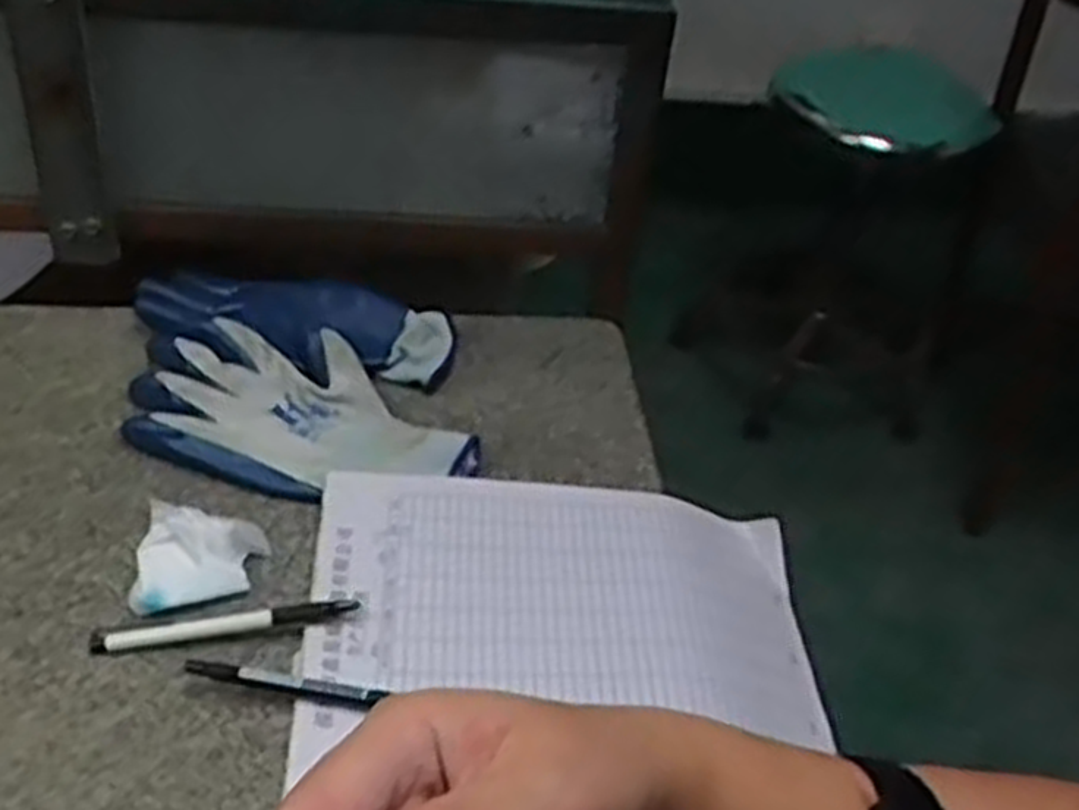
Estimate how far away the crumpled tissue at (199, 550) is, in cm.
61.5
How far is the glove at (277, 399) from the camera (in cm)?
71.2
